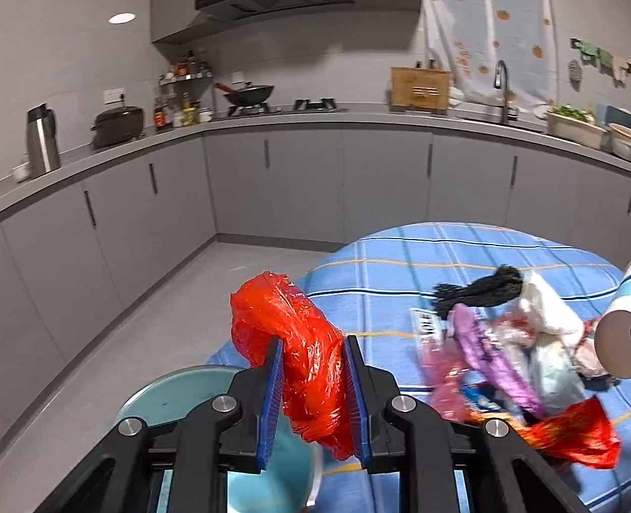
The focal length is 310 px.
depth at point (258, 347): 12.2 cm.
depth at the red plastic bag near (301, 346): 11.1 cm.
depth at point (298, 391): 10.4 cm.
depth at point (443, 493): 4.3 cm.
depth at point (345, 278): 43.4 cm.
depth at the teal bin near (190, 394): 32.1 cm.
